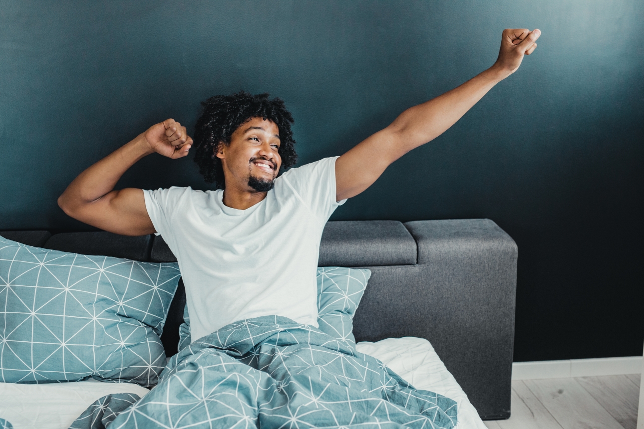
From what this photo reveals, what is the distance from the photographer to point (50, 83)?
181 cm

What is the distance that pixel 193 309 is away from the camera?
1.55 meters

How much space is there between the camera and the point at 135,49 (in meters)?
1.81

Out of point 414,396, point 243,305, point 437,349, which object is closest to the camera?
point 414,396

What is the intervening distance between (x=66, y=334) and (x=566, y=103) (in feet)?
6.73

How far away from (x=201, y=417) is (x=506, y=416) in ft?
4.55

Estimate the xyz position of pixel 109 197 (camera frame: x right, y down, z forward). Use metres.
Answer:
(-0.74, -0.06, 1.65)

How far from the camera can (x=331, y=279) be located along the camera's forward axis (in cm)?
168

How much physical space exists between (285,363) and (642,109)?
5.98ft

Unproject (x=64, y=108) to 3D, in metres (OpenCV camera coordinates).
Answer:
(-1.00, -0.41, 1.84)

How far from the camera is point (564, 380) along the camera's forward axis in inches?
85.4

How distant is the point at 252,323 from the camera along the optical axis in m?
1.36

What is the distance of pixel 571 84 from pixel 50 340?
2.14 meters

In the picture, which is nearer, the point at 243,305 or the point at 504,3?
the point at 243,305

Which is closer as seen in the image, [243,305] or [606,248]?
[243,305]

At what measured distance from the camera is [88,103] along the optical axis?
184cm

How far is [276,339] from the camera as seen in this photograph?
1308 mm

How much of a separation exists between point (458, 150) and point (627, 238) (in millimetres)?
887

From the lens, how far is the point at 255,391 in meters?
1.11

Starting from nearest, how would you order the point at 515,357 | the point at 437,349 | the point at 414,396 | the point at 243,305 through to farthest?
the point at 414,396 < the point at 243,305 < the point at 437,349 < the point at 515,357

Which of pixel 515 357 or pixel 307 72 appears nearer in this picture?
pixel 307 72

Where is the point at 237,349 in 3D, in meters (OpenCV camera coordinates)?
(-0.23, 0.38, 1.31)

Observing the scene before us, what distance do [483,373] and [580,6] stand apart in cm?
151
